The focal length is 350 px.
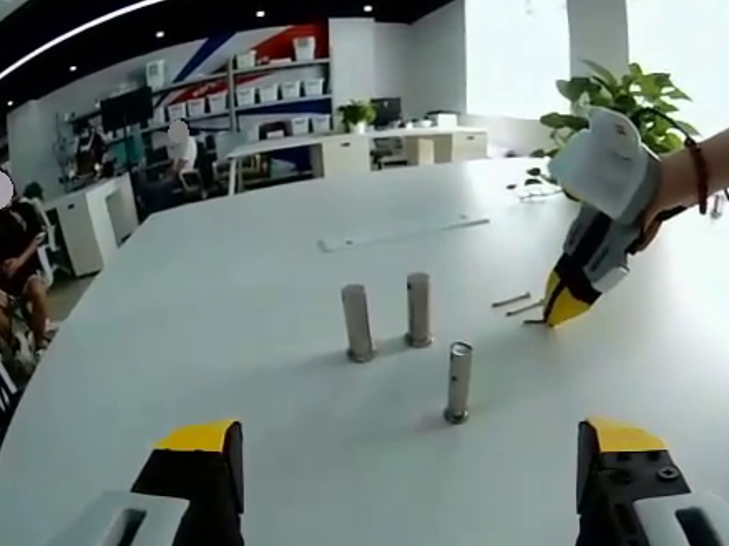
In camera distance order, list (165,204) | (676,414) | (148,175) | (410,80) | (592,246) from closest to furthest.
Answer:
(676,414) < (592,246) < (165,204) < (148,175) < (410,80)

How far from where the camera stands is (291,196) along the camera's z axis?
35.29 inches

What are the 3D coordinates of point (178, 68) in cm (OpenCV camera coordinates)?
(-294.8, -308.2, 417.5)

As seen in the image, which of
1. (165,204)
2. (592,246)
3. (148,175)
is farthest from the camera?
(148,175)

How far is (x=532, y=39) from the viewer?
8.716 feet

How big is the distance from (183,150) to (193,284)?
4.049 meters

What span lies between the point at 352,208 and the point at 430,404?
0.546m

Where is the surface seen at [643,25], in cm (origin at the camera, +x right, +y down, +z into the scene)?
(197.7, -185.1, 145.4)

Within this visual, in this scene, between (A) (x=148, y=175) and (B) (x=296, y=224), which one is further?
(A) (x=148, y=175)

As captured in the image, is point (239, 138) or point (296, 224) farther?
point (239, 138)

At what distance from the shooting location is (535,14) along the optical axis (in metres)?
2.484

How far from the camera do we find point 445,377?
27.0 centimetres

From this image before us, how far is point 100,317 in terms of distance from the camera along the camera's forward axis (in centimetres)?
39.6

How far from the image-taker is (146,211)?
11.284 ft

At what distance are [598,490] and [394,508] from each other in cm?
14.6

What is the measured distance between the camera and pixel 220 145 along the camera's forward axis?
14.579 ft

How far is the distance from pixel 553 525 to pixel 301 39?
5.643m

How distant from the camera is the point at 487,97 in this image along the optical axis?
3591 millimetres

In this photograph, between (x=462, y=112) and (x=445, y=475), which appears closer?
(x=445, y=475)

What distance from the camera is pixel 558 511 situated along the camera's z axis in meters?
0.146

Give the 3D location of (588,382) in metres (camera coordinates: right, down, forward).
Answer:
(0.180, 0.091, 0.234)

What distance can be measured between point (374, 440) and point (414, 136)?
12.563 ft

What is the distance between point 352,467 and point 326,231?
18.24 inches
